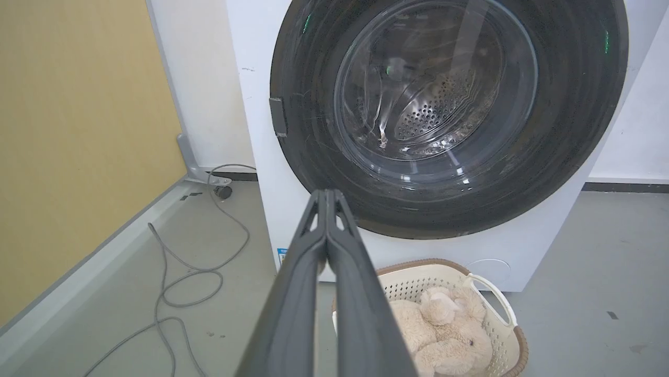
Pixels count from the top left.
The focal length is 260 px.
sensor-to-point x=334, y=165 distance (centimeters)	45
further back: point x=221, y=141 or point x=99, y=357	point x=221, y=141
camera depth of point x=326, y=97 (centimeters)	41
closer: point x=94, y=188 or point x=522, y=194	point x=522, y=194
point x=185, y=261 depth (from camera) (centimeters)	78
